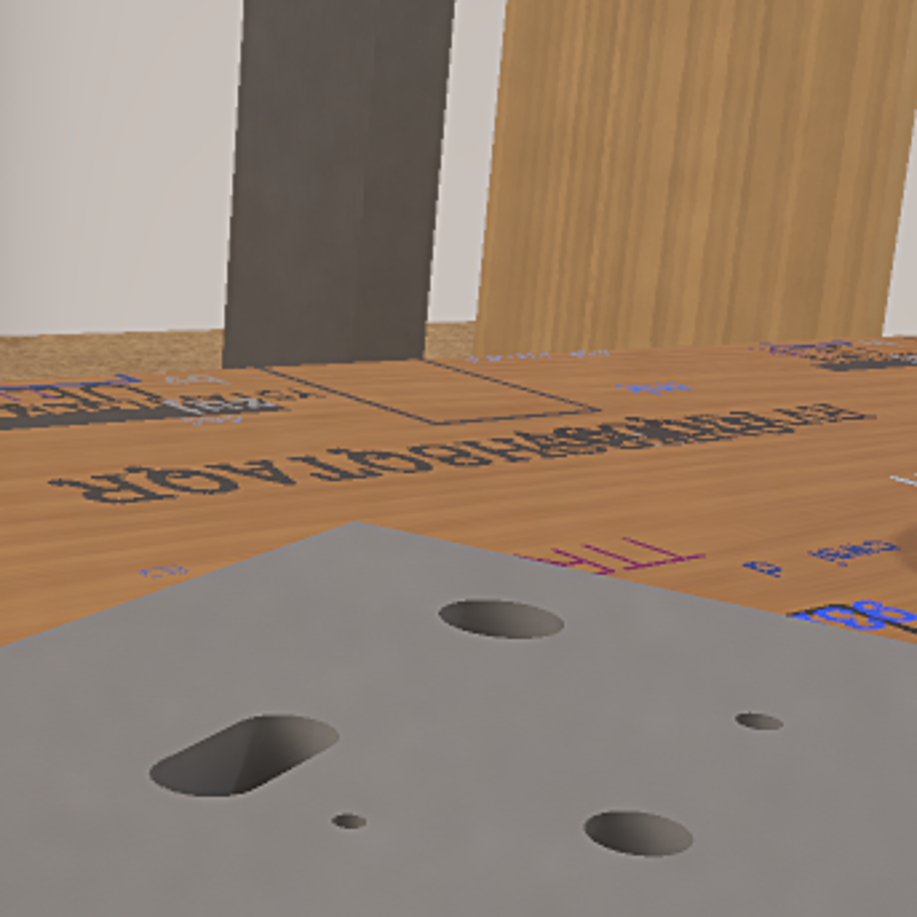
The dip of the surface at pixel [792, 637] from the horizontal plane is 0 deg.
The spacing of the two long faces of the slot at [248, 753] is 14 millimetres.
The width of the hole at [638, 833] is 14 millimetres.
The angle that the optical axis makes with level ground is 12 deg.
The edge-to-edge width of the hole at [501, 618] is 21 millimetres.
